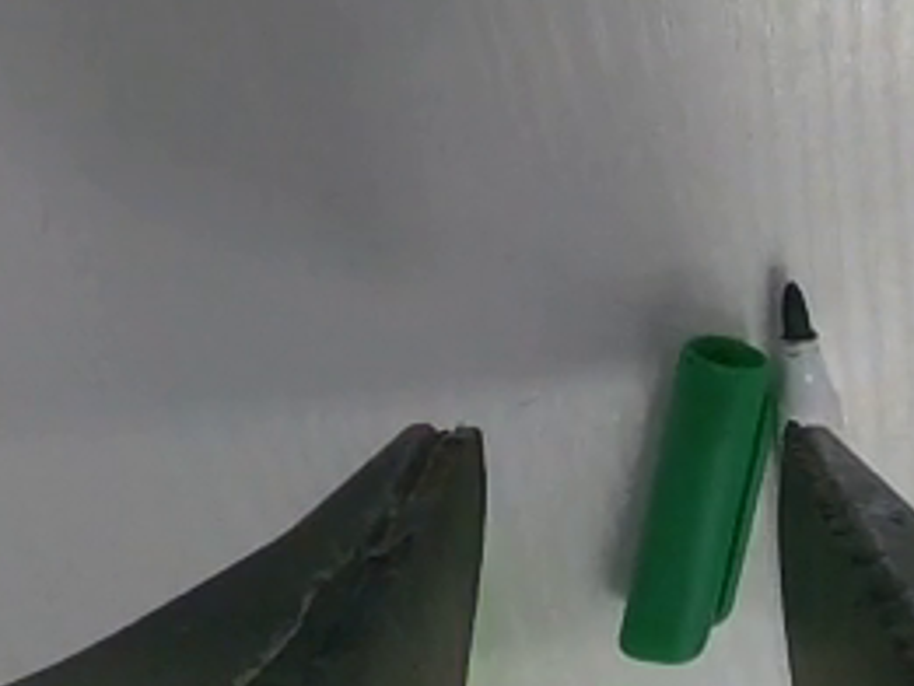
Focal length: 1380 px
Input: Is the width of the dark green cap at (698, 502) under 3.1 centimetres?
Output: Yes.
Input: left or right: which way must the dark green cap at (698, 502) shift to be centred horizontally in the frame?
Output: Left.
